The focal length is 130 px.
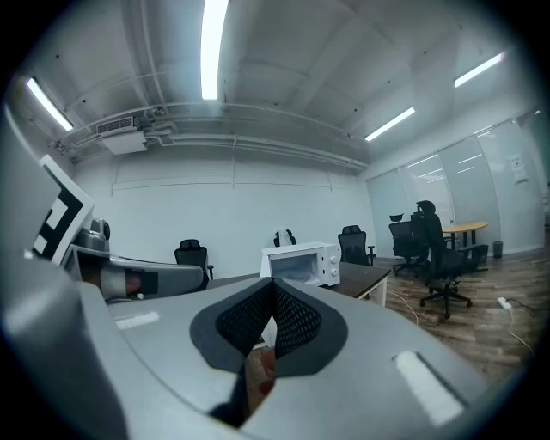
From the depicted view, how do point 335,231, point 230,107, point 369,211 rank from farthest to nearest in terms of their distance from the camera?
1. point 369,211
2. point 335,231
3. point 230,107

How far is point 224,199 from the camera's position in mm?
2315

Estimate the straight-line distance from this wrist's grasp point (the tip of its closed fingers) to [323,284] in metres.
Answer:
0.77

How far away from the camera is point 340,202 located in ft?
10.70

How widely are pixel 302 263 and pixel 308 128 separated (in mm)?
2952

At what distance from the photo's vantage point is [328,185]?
10.652 feet

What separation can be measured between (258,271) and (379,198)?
3.71 meters

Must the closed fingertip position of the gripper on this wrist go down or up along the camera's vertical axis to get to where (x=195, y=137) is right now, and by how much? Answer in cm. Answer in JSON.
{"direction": "up", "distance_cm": 134.9}

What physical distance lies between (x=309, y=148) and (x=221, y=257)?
8.971 feet

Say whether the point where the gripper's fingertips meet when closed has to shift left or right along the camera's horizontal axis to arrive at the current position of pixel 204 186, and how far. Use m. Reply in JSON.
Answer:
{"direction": "left", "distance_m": 1.325}

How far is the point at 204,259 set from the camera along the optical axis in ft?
6.16

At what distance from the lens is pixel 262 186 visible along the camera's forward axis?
8.585 ft

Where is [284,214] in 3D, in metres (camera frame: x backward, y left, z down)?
(-2.669, -0.192, -0.050)

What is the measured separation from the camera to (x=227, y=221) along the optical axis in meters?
2.27

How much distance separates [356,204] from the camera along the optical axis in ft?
11.33

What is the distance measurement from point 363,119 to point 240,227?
3.64m

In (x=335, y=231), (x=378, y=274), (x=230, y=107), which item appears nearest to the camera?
(x=378, y=274)

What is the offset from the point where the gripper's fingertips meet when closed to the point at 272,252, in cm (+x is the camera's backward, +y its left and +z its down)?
(-65.2, 0.9, 15.8)

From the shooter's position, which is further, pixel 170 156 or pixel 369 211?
pixel 369 211

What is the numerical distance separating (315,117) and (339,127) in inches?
31.01

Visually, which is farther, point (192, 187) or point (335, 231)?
point (335, 231)

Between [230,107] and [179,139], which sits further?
[230,107]

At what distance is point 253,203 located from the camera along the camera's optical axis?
97.79 inches

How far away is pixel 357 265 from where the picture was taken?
37.86 inches

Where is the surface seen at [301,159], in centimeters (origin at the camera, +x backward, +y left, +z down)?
(-310.9, -64.9, -145.6)

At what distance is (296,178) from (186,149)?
247.9cm

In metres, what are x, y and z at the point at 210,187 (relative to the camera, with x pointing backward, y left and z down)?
(-2.254, 1.222, -0.544)
